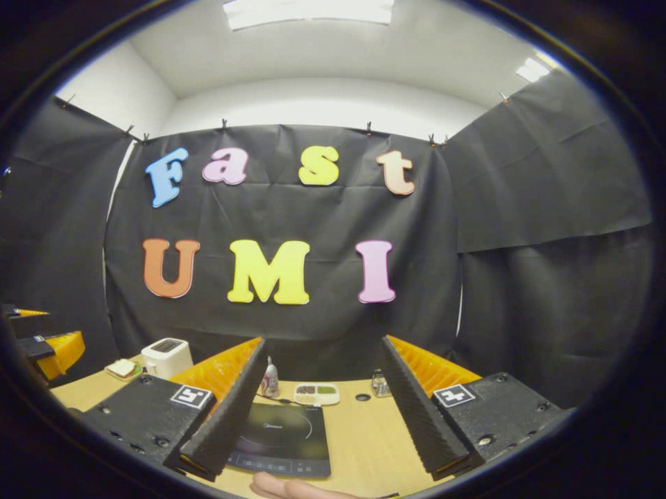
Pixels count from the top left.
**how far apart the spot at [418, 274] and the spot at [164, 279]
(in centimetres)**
distance from the spot at [418, 274] to the spot at [164, 279] is roughly 118.3 centimeters

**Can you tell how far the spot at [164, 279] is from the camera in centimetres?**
From the viewpoint of this photo, the spot at [164, 279] is 81.0 centimeters away.

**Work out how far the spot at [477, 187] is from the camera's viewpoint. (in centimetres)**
The range from the camera to the spot at [477, 187] is 83.4 centimeters.

